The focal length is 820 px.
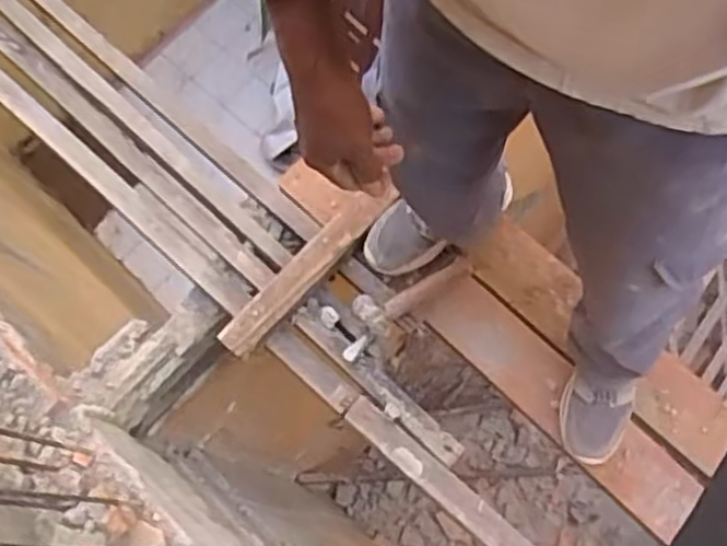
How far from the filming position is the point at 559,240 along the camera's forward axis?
140.6 centimetres

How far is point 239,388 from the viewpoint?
6.222 ft

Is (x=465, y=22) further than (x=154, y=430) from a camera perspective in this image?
No

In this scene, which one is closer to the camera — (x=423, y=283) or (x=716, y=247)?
(x=716, y=247)

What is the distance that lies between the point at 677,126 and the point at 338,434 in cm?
236.4

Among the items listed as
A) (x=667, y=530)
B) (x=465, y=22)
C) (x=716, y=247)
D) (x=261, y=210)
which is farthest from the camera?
(x=261, y=210)

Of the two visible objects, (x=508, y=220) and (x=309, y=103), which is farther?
(x=508, y=220)

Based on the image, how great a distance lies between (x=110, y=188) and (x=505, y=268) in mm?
697

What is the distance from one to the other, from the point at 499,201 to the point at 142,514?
756mm

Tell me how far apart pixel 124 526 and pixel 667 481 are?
82.7cm

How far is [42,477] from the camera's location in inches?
48.34

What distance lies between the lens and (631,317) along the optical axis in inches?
36.46

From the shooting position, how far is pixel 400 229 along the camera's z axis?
1366mm

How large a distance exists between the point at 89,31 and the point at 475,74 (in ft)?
3.698

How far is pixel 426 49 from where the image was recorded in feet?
2.484

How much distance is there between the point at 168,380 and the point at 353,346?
0.373m

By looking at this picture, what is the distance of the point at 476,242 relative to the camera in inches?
54.91

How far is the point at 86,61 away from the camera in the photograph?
162.7cm

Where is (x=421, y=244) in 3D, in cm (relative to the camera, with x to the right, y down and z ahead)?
(9.9, -4.8, 138.3)

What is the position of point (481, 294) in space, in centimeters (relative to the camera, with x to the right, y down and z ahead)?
(20.4, 3.8, 139.2)

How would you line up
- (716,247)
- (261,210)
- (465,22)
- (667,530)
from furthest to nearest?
(261,210)
(667,530)
(716,247)
(465,22)

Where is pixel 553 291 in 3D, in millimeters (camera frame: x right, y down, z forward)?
(330, 32, 1394)

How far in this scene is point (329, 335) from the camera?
138.9cm
